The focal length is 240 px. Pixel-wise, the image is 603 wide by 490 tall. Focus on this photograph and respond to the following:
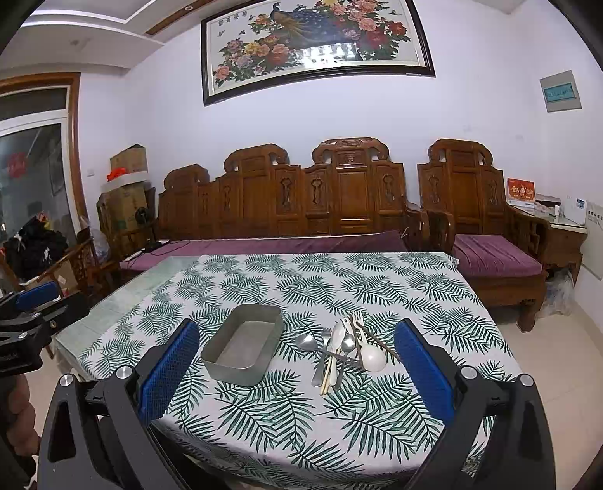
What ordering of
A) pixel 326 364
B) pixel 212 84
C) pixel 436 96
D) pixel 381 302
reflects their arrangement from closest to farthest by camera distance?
1. pixel 326 364
2. pixel 381 302
3. pixel 436 96
4. pixel 212 84

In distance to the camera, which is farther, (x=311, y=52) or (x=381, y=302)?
(x=311, y=52)

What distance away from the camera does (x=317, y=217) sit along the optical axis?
162.6cm

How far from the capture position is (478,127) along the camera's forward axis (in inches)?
47.83

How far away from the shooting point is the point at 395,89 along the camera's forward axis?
1.318m

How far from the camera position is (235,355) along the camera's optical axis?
1.545ft

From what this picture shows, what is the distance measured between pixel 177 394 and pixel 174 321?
289mm

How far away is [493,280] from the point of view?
84.7cm

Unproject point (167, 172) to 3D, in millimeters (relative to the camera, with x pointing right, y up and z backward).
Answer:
(-1279, 706, -1971)

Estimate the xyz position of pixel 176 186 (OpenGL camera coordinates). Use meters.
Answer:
(-1.134, 0.547, -1.922)

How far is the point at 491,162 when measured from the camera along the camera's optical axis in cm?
123.4

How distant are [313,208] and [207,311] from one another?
114.0 centimetres

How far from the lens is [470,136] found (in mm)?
1259

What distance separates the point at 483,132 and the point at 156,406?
6.550ft

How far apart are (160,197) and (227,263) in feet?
5.016

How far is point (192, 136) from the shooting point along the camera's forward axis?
1.796 m

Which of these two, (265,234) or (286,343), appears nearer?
(286,343)

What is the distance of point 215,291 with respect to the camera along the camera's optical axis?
2.514 ft

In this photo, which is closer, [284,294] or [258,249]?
[284,294]

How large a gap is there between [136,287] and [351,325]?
89.2cm

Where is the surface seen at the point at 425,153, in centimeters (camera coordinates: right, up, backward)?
(85.6, 63.7, -140.5)

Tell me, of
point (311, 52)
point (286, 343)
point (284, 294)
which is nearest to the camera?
point (286, 343)

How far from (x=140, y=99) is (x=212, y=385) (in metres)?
2.774
